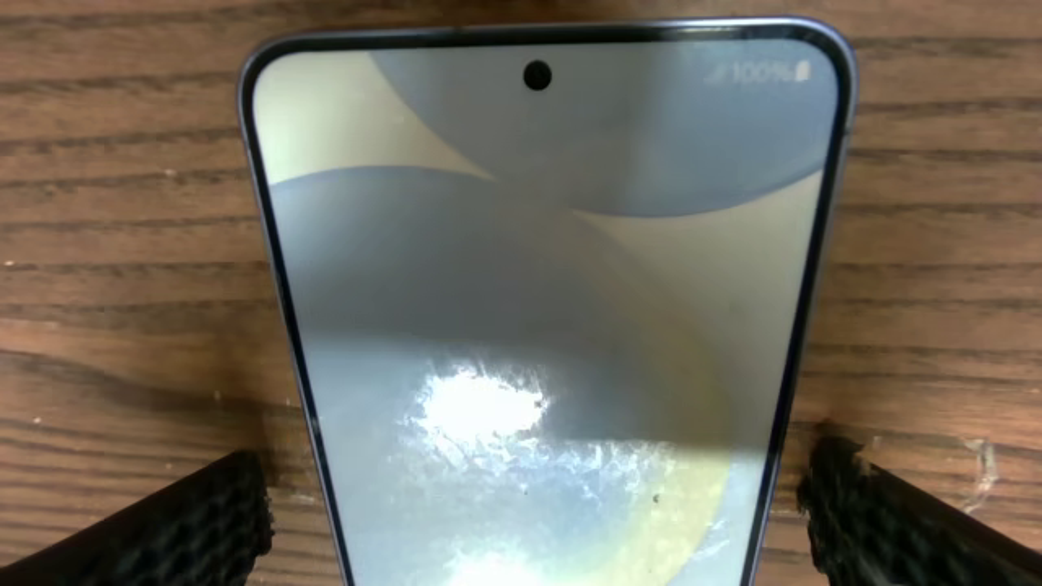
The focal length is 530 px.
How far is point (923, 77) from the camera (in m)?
0.07
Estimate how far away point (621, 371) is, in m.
0.09
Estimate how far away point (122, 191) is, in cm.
7.9
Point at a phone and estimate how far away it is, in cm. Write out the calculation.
Position in the image: (547, 188)
Edges: (284, 313), (810, 300)
Apparent size = √((810 - 284)² + (313 - 300)²) = 526 px
Actual size ≈ 8.4 cm
Distance = focal length · actual size / apparent size = 530 · 8.4 / 526 = 8.5 cm
